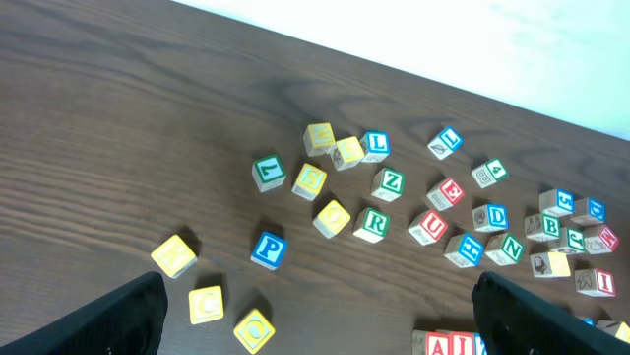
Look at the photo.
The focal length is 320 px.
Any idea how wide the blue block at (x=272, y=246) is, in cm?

Roughly 3.1 centimetres

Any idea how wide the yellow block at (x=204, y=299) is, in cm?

Roughly 2.9 centimetres

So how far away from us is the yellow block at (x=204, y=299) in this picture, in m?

Roughly 0.307 metres

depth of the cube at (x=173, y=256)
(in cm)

Roughly 31.3 centimetres

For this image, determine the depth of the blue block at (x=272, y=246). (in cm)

Roughly 34.0 centimetres

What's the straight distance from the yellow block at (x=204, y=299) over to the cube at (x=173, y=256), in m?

Roughly 0.051 metres

